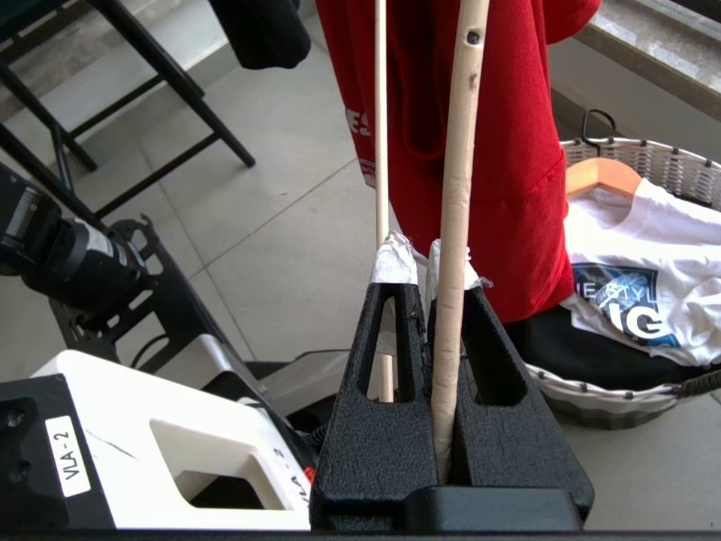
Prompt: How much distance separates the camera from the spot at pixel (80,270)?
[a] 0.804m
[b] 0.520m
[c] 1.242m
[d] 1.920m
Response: b

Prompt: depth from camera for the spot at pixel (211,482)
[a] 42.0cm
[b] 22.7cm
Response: a

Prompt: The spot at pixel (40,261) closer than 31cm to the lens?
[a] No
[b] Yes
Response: a

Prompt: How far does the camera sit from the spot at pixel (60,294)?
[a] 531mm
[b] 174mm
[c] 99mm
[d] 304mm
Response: a

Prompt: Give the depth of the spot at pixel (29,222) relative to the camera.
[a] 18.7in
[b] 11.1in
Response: a

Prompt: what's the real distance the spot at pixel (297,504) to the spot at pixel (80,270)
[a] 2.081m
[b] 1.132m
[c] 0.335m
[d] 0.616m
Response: c

